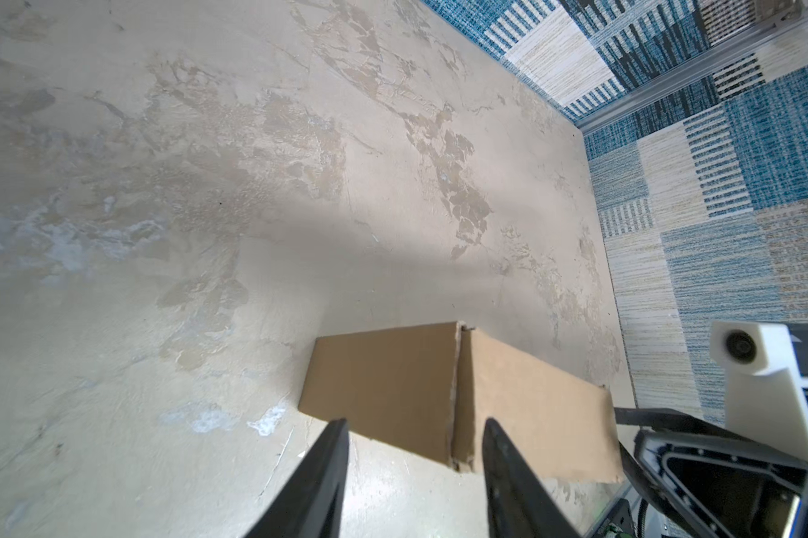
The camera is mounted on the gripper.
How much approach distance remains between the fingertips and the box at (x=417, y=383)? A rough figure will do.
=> I'd say 34 millimetres.
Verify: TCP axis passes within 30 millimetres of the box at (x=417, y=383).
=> Yes
